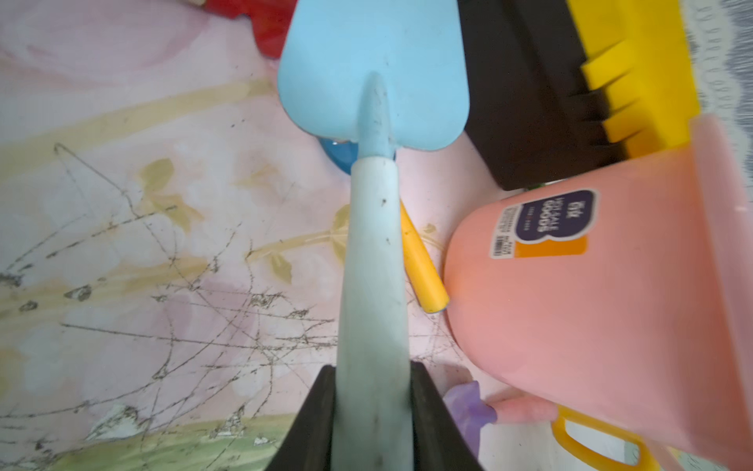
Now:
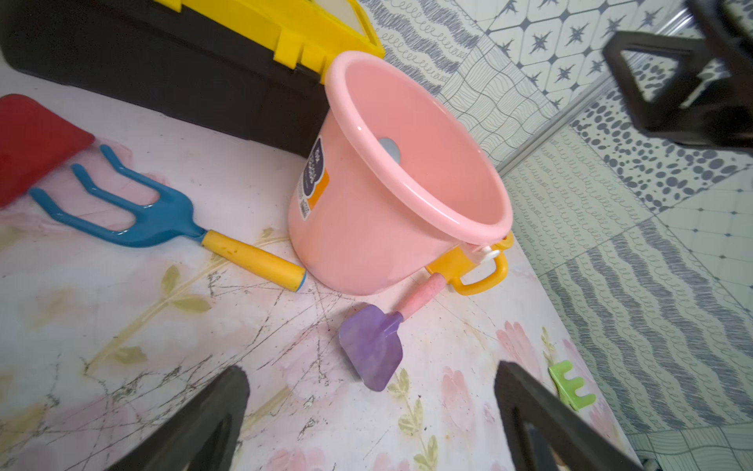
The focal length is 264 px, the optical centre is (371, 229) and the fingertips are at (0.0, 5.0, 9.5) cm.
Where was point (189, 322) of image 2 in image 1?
[334, 271]
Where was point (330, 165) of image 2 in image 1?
[598, 238]
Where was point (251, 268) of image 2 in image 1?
[406, 259]
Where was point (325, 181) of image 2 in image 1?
[572, 248]
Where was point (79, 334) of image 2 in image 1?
[260, 216]
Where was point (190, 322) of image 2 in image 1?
[335, 272]
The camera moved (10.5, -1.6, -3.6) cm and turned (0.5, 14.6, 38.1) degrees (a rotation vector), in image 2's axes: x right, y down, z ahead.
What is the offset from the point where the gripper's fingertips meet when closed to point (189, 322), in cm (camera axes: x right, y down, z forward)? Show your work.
Same point in image 1: (334, 271)
Lens distortion: small
With the camera's turn undone = (334, 271) rotated by (-0.5, -14.6, -38.1) degrees = (304, 313)
Parallax in x = 304 - 189 = 115 px
Pixels from centre = 304 - 371 = -67 px
Depth = (focal length · move right - pixels from centre · move ahead) / parallax = (264 · 10.5 - (-67) · (-3.6)) / 115 = (2772 - 241.2) / 115 = 2530.8 / 115 = 22.0 cm
Right of the camera ≈ -15.2 cm
Down from the camera ≈ 7.3 cm
Offset = (right, down, depth) - fingertips = (-15.2, 7.3, 22.0) - (0.0, 5.0, 9.5) = (-15.2, 2.3, 12.5) cm
Between the fingers? no
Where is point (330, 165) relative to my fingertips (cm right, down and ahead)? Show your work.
Same point in image 1: (598, 238)
Lens distortion: small
With the camera's turn undone = (598, 238) rotated by (-0.5, -14.6, -38.1) degrees = (470, 137)
Parallax in x = 470 - 330 = 140 px
Pixels from centre = 470 - 371 = 99 px
Depth = (focal length · move right - pixels from centre · move ahead) / parallax = (264 · 10.5 - 99 · (-3.6)) / 140 = (2772 - (-356.4)) / 140 = 3128.4 / 140 = 22.3 cm
Right of the camera ≈ -3.5 cm
Down from the camera ≈ -5.1 cm
Offset = (right, down, depth) - fingertips = (-3.5, -5.1, 22.3) - (0.0, 5.0, 9.5) = (-3.5, -10.1, 12.8) cm
Between the fingers? no
